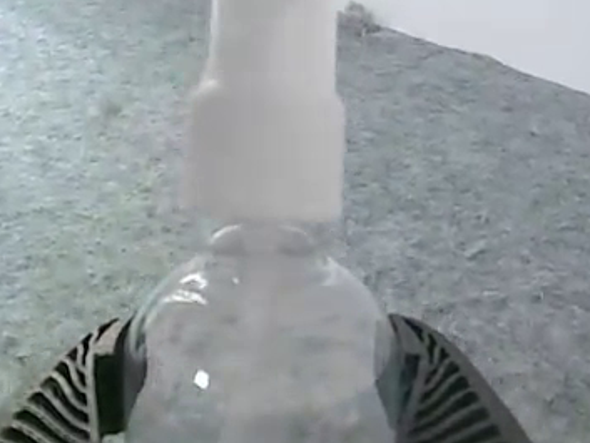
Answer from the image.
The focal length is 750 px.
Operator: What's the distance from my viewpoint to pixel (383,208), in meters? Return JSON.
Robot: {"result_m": 0.391}
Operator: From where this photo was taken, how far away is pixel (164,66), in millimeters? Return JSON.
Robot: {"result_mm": 505}
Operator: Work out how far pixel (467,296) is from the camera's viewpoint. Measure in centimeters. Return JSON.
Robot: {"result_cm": 34.0}
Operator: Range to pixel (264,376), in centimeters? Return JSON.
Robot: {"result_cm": 11.0}
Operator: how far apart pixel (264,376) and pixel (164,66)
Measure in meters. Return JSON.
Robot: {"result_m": 0.424}
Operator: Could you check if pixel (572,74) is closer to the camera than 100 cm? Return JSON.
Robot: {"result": true}
